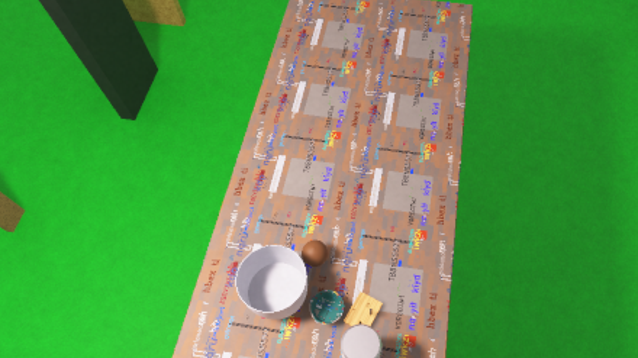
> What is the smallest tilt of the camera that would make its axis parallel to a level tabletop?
59 degrees
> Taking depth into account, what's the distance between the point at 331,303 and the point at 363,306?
3 inches
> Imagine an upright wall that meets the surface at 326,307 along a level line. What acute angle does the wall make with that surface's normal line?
1 degree
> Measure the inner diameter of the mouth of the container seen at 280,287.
5 inches
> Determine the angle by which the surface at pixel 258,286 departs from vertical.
89 degrees
